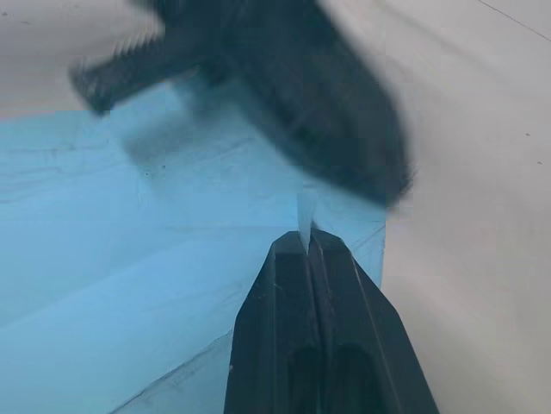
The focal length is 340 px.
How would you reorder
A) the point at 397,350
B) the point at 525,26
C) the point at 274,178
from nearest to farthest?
the point at 397,350, the point at 274,178, the point at 525,26

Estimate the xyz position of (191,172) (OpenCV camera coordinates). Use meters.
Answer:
(-0.028, -0.011, 0.113)

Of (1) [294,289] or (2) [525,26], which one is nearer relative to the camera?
(1) [294,289]

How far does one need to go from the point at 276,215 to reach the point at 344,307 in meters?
0.050

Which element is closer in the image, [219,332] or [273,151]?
[219,332]

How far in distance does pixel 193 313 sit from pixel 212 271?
1.3 centimetres

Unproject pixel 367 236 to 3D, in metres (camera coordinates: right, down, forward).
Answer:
(0.029, 0.010, 0.107)

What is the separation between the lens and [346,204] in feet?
0.367

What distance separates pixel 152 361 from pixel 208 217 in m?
0.043

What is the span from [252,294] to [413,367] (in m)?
0.033

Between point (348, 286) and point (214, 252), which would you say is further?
point (214, 252)

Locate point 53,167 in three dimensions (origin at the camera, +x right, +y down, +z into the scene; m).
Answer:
(-0.073, -0.012, 0.109)

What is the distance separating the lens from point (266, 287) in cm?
7.0

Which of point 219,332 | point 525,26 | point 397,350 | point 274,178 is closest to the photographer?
point 397,350

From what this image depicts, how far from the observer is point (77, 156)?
0.111 meters

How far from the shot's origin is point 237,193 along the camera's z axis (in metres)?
0.113

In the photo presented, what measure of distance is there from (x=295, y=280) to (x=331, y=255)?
0.011m

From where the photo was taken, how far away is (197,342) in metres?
0.085

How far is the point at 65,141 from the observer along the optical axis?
113mm

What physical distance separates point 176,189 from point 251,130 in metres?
0.036

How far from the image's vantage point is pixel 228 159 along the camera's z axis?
4.71 inches

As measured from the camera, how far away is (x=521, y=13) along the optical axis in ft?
0.809

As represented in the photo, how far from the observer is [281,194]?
4.54 inches
